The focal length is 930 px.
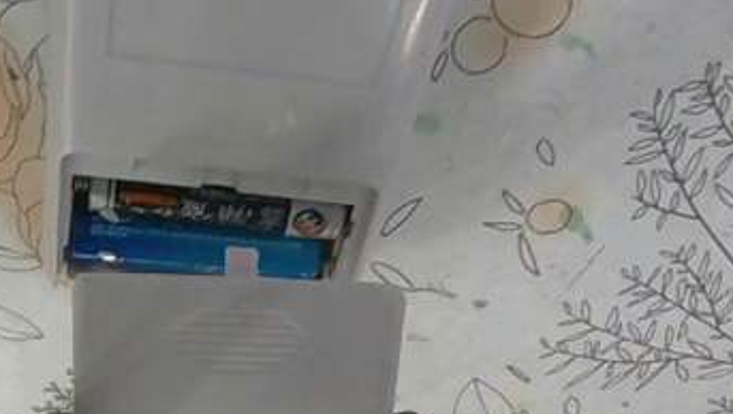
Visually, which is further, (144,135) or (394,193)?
(394,193)

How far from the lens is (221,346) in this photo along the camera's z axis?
0.433 ft

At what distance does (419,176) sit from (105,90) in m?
0.061

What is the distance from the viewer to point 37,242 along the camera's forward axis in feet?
0.536

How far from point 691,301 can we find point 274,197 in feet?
0.318

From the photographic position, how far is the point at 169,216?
0.488 ft

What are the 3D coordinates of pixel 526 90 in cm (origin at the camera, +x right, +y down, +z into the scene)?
(2.5, -1.9, 16.0)

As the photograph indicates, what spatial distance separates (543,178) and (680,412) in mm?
81

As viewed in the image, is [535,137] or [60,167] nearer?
[60,167]

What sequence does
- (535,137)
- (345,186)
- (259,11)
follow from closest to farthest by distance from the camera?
(259,11), (345,186), (535,137)

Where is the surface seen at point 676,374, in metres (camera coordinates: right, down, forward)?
(0.067, 0.037, 0.210)

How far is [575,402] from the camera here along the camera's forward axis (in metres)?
0.211

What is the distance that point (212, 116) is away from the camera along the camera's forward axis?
13.3 cm

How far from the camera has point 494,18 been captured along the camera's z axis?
0.151 metres

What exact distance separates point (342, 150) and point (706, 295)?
94 mm

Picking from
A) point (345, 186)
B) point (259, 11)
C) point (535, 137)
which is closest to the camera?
point (259, 11)

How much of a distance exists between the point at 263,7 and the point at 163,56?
0.015 m

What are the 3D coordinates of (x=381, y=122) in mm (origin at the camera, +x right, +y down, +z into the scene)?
(2, -12, 139)

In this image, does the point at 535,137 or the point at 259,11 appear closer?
the point at 259,11

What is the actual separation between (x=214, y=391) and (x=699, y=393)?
12.7 cm

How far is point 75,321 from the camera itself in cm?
12.9

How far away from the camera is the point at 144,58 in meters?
0.126

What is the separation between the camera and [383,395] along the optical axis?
0.139 meters
